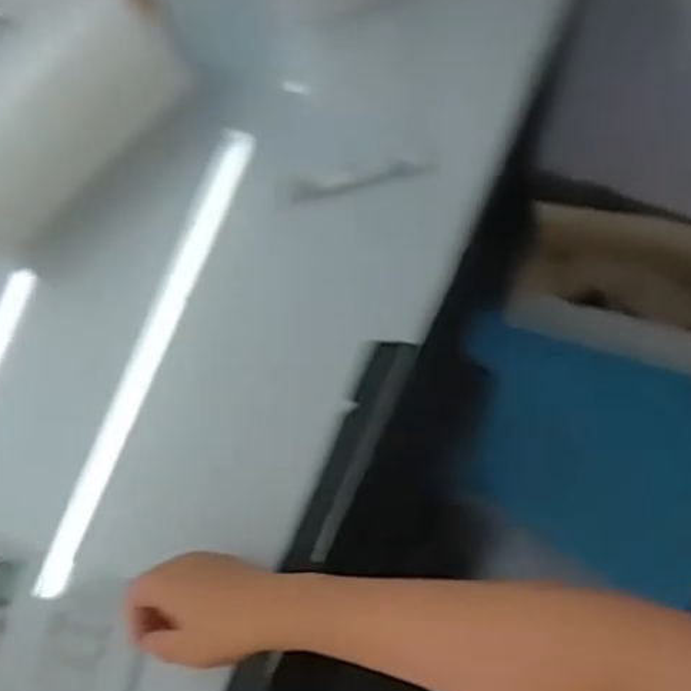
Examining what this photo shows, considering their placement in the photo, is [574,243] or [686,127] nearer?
[686,127]

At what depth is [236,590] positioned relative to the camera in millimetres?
488

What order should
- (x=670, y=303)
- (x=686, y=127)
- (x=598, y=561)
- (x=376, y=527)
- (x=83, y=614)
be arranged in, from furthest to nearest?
1. (x=598, y=561)
2. (x=670, y=303)
3. (x=686, y=127)
4. (x=376, y=527)
5. (x=83, y=614)

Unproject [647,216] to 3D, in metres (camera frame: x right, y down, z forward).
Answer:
(0.411, -0.172, 1.145)

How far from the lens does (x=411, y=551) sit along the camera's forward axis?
863 millimetres

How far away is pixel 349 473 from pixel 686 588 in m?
0.909

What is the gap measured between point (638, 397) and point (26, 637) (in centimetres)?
102.4

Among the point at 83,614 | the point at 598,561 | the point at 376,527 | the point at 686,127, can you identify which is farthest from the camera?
the point at 598,561

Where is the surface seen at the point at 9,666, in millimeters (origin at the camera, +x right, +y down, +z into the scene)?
(-259, 246, 580)

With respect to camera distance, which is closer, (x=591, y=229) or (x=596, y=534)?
(x=591, y=229)

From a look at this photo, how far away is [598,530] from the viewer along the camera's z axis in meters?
1.344

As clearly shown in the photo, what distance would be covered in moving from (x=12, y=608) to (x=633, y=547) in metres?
1.031

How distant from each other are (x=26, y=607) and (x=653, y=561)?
3.371 ft

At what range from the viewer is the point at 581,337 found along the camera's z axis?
127.6cm

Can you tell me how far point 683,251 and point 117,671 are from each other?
35.89 inches

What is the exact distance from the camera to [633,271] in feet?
3.878

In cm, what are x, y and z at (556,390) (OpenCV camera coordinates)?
(36.0, 8.1, 139.6)

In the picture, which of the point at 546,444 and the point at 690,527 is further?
the point at 546,444

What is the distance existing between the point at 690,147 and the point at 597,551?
2.164ft

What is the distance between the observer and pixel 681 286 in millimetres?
1138

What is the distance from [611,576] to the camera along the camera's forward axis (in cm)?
132.0

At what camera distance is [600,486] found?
1.348 metres

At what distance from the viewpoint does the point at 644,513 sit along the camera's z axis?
1298mm
